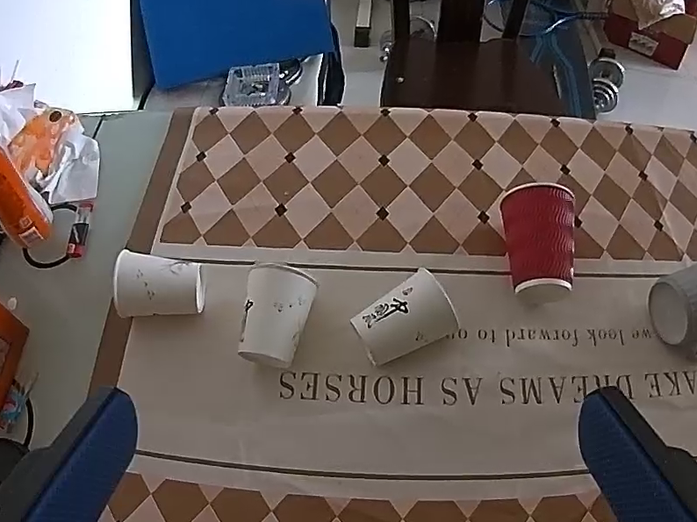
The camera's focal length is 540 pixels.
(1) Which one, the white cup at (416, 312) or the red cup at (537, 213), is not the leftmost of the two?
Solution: the red cup
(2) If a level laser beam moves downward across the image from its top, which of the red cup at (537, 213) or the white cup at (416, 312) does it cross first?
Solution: the red cup
